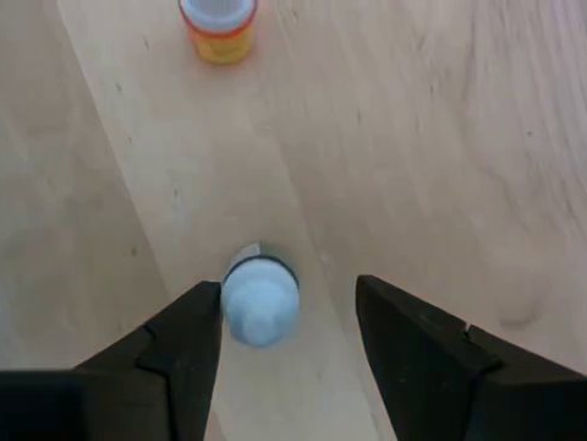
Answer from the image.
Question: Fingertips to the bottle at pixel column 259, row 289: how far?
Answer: About 2.1 centimetres from the bottle at pixel column 259, row 289.

